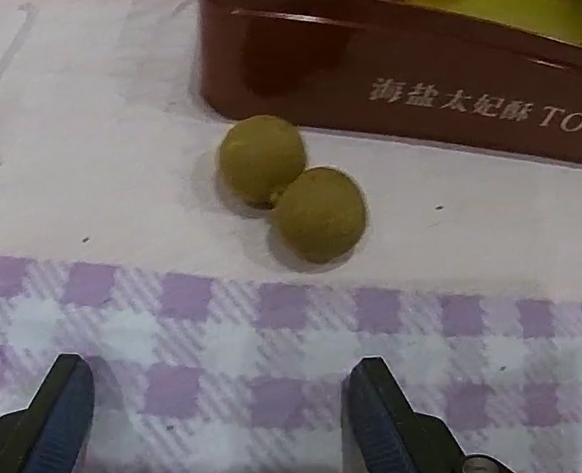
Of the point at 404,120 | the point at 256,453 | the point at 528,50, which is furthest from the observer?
the point at 404,120

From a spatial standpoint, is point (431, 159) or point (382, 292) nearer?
point (382, 292)

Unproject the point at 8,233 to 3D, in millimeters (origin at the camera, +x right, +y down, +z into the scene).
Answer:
(-80, -1, 134)

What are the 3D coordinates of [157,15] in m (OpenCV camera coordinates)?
(-0.051, -0.087, 0.189)

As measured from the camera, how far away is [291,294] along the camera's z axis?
13.9cm

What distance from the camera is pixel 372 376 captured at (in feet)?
0.364

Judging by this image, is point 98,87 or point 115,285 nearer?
point 115,285

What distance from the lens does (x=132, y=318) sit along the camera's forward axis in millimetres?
128

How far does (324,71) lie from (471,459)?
111 millimetres

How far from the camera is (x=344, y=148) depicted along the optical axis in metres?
0.166

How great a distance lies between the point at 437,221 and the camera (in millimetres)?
157

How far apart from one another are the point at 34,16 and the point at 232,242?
5.25 inches

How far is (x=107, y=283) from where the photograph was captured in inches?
5.18

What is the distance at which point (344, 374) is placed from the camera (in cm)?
12.9

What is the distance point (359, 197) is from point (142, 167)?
65mm

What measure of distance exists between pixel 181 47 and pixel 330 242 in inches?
3.90

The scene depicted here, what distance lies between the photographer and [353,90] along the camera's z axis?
0.506ft

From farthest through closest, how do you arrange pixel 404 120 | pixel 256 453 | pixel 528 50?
1. pixel 404 120
2. pixel 528 50
3. pixel 256 453

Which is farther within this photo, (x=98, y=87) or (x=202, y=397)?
(x=98, y=87)

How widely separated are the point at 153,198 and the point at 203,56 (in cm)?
4.7

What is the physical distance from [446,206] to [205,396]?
3.64 inches

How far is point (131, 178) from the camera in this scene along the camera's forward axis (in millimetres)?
149

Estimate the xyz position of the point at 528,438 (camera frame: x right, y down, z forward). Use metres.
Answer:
(0.067, 0.055, 0.127)
